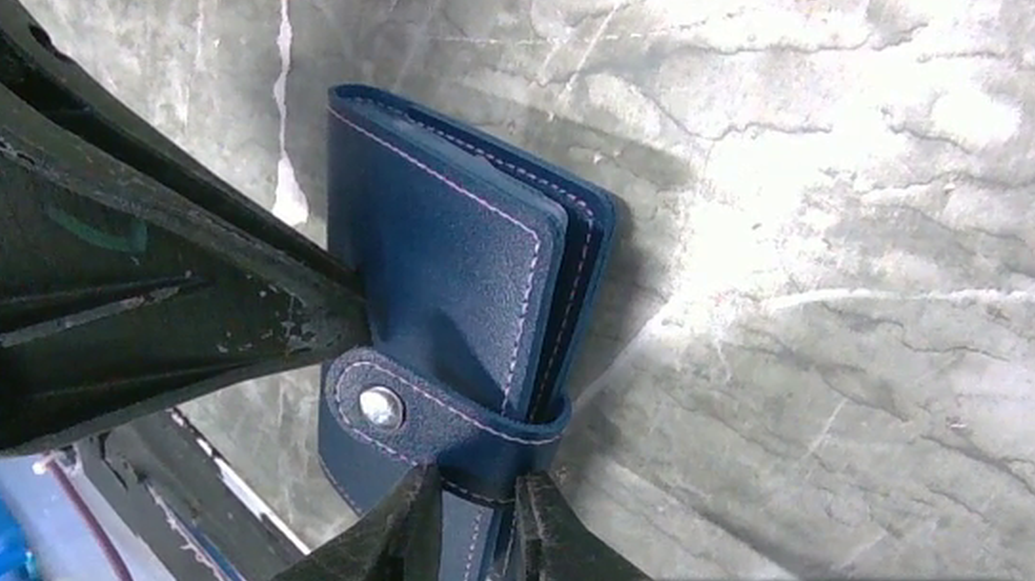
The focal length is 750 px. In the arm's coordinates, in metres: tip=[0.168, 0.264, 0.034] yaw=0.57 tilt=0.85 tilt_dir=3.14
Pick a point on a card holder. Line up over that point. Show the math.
Card holder: at (446, 261)
Where the gripper would land: (492, 473)
Gap right in the image ≈ -0.015 m
Gap up in the image ≈ 0.039 m
Image right, in the arm's axes = (cos(yaw), sin(yaw)) = (cos(0.57), sin(0.57)) = (0.842, 0.540)
Image up, in the arm's axes = (-sin(yaw), cos(yaw)) = (-0.540, 0.842)
Move = gap right * image right + gap up * image up = -0.015 * (0.842, 0.540) + 0.039 * (-0.540, 0.842) = (-0.034, 0.025) m
Goal = tip + move = (0.168, 0.264) + (-0.034, 0.025) = (0.134, 0.289) m
Length of the move = sqrt((-0.034)^2 + 0.025^2) = 0.042 m
Lined up already (within 0.02 m)? 0.042 >= 0.02, so no
